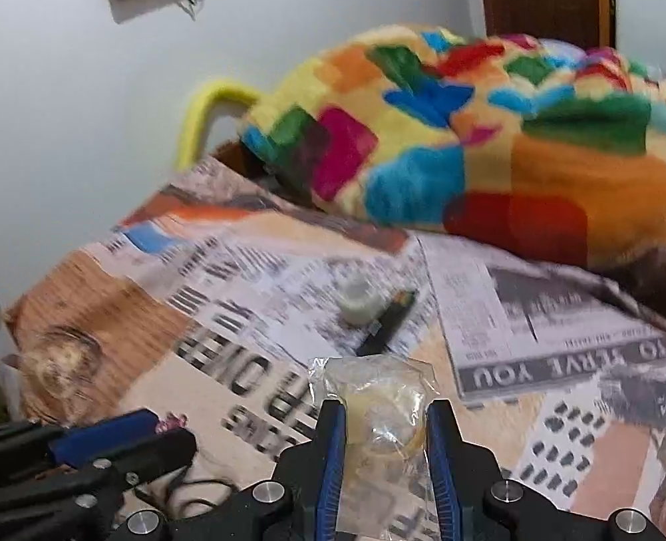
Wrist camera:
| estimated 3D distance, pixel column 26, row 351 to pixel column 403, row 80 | 30in |
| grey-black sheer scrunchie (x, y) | No grey-black sheer scrunchie in this image |
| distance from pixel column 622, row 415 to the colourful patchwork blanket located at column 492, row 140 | 13in |
